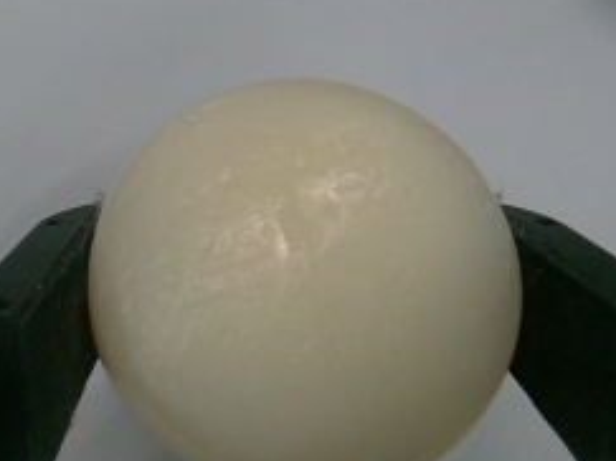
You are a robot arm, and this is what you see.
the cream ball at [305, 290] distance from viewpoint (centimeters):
7
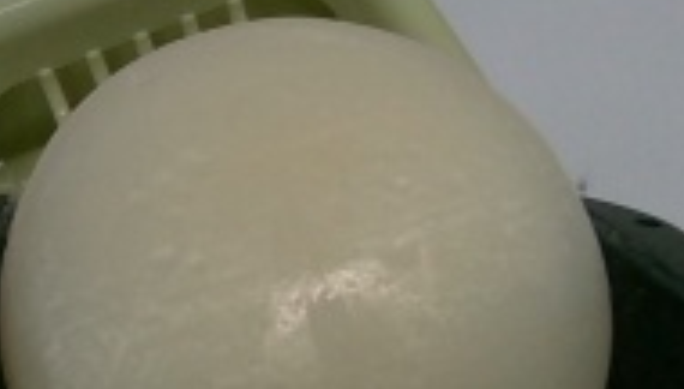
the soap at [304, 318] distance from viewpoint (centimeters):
7
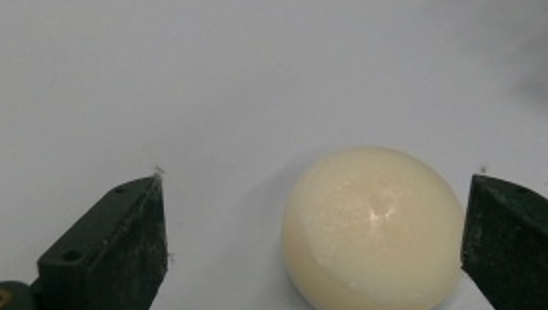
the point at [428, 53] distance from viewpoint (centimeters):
25
